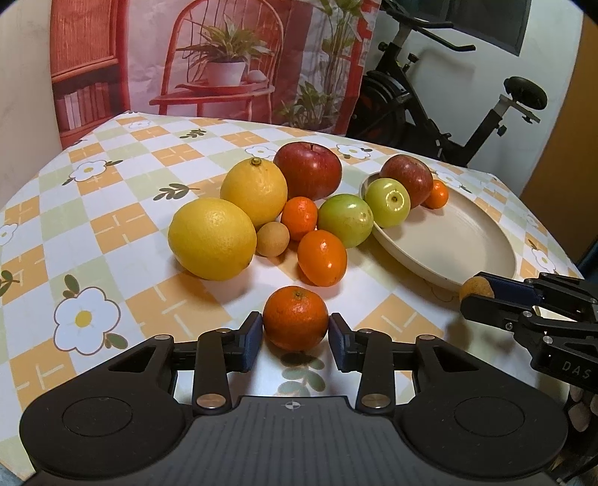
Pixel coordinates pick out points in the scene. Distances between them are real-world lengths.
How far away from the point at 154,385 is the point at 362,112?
1.488 metres

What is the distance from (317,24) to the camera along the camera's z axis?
786mm

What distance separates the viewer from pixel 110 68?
47.8 centimetres

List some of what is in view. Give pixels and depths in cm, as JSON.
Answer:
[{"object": "mandarin", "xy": [295, 317], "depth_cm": 14.2}, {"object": "green apple", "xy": [346, 220], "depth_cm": 21.2}, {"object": "red apple", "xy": [308, 169], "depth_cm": 24.5}, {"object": "small tan fruit", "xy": [272, 239], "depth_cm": 20.6}, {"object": "exercise bike", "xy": [415, 109], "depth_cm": 109.3}]

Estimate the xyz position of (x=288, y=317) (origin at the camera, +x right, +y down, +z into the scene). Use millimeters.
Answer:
(-2, 33, 142)

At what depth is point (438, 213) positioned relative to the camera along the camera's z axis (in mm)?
312

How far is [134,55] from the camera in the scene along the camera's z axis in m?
0.504

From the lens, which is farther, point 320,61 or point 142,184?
point 320,61

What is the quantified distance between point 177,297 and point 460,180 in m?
0.494

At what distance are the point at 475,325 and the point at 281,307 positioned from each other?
0.175 m

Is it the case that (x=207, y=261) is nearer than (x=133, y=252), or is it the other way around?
(x=207, y=261)

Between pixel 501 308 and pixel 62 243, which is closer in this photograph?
pixel 501 308

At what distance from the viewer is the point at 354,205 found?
21.5 centimetres

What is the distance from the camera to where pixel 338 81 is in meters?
1.052

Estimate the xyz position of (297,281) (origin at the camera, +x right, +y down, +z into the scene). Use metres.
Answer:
(0.003, 0.021, 0.208)

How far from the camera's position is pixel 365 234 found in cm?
21.8

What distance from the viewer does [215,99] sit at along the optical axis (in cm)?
77.2

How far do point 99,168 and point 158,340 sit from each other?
30.3 cm
